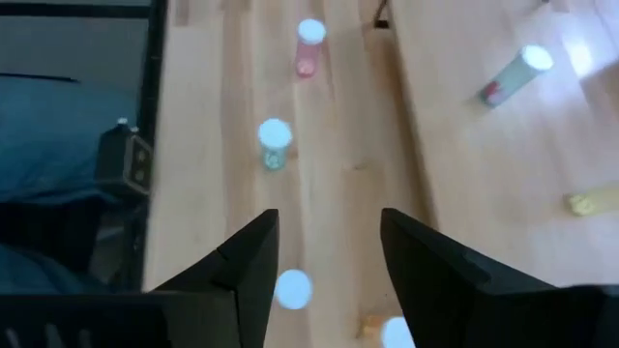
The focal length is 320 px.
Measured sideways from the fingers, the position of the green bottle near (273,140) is 0.039 m to the left.
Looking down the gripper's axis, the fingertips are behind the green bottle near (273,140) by 0.154 m.
